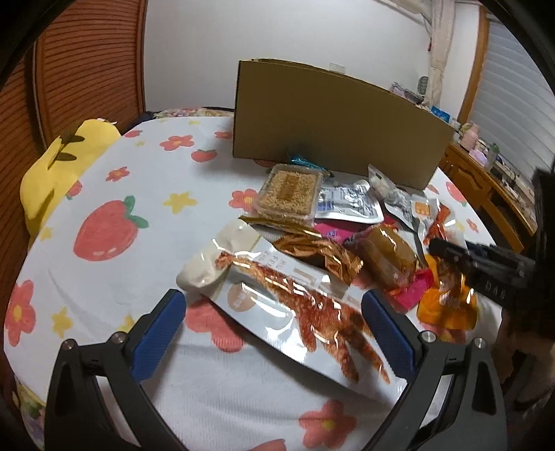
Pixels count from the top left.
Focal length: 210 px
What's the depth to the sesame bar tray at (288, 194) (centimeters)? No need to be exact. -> 18 centimeters from the camera.
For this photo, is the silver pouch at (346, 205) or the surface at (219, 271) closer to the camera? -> The surface at (219, 271) is the nearer one.
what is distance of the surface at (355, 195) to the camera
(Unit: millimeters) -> Maybe 203 millimeters.
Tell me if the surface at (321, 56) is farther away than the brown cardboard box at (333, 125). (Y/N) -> Y
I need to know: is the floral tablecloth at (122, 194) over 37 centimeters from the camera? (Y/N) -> N
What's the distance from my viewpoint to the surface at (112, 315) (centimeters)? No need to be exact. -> Roughly 10 centimeters from the viewpoint.
